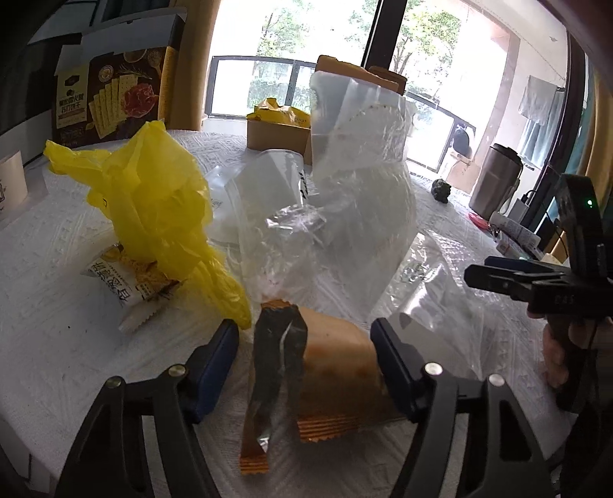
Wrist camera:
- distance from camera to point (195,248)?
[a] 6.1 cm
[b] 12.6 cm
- b
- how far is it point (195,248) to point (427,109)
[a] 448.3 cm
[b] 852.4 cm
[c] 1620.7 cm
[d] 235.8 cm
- d
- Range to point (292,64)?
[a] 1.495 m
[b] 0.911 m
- a
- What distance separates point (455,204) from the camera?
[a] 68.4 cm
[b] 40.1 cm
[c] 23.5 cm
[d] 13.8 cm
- b
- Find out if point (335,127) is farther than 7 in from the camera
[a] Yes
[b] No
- b
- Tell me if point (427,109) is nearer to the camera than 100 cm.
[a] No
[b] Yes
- a
